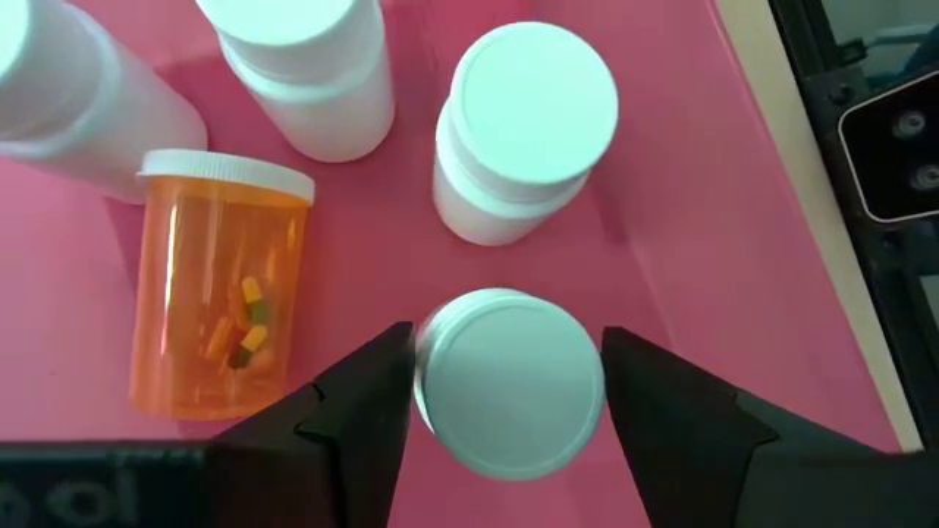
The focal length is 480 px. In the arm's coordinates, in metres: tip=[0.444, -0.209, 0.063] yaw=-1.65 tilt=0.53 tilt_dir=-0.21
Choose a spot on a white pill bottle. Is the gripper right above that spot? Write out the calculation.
White pill bottle: at (511, 385)
Going straight down, the gripper lands at: (516, 351)
Offset right in the picture ~ -0.004 m
Offset up in the picture ~ -0.007 m
Picture right, in the arm's axes = (cos(yaw), sin(yaw)) = (cos(-1.65), sin(-1.65)) = (-0.079, -0.997)
Picture up, in the arm's axes = (-sin(yaw), cos(yaw)) = (0.997, -0.079)
Move = offset right * picture right + offset up * picture up = -0.004 * (-0.079, -0.997) + (-0.007) * (0.997, -0.079) = (-0.007, 0.005) m
Target = tip + move = (0.444, -0.209) + (-0.007, 0.005) = (0.437, -0.204) m
Distance to move = sqrt((-0.007)**2 + 0.005**2) = 0.009 m
Lined up (within 0.02 m)? 0.009 < 0.02, so yes
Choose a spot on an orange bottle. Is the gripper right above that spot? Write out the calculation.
Orange bottle: at (220, 294)
Going straight down, the gripper lands at: (516, 351)
Offset right in the picture ~ -0.075 m
Offset up in the picture ~ 0.014 m
Picture right, in the arm's axes = (cos(yaw), sin(yaw)) = (cos(-1.65), sin(-1.65)) = (-0.079, -0.997)
Picture up, in the arm's axes = (-sin(yaw), cos(yaw)) = (0.997, -0.079)
Move = offset right * picture right + offset up * picture up = -0.075 * (-0.079, -0.997) + 0.014 * (0.997, -0.079) = (0.020, 0.074) m
Target = tip + move = (0.444, -0.209) + (0.020, 0.074) = (0.464, -0.135) m
Distance to move = sqrt(0.020**2 + 0.074**2) = 0.077 m
Lined up (within 0.02 m)? 0.077 >= 0.02, so no
